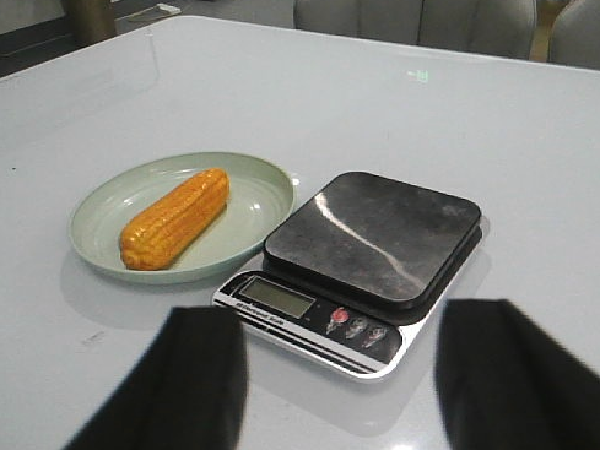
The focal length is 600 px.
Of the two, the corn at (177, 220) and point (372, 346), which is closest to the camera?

Point (372, 346)

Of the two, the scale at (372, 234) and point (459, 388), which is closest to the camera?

Point (459, 388)

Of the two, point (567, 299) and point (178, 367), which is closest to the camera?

Point (178, 367)

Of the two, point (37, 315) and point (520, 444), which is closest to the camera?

Point (520, 444)

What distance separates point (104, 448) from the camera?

8.1 cm

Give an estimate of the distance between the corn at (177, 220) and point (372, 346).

20.5 cm

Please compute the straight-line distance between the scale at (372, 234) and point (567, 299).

15.3 cm

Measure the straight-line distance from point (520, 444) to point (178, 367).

5.2 cm

